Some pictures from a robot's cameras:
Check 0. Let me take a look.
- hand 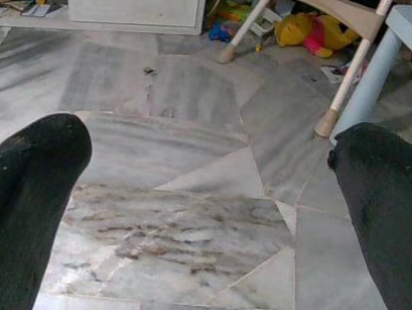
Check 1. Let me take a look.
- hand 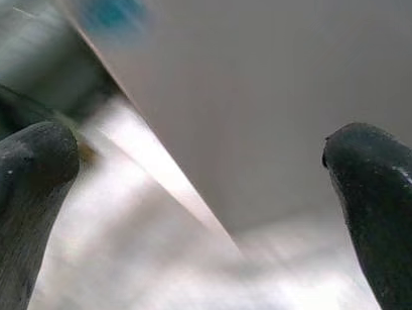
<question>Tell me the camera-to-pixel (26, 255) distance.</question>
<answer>7.8 centimetres.</answer>
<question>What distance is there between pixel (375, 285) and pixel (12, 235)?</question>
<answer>6.9 centimetres.</answer>
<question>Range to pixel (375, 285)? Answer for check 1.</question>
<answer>8.5 centimetres.</answer>
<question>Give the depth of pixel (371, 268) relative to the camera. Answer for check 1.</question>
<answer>8.6 centimetres.</answer>
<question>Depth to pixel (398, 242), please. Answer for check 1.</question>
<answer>7.7 centimetres.</answer>
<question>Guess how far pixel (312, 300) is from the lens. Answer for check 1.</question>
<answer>87.5 centimetres.</answer>
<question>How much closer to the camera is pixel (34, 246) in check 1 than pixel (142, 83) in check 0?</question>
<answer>134.0 centimetres.</answer>
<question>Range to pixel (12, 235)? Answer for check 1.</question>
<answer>7.0 centimetres.</answer>
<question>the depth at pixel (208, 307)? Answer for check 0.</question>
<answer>88.2 centimetres.</answer>
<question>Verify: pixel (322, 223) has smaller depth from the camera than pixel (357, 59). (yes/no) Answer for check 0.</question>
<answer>Yes.</answer>
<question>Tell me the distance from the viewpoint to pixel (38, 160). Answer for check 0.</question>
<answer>7.4 centimetres.</answer>
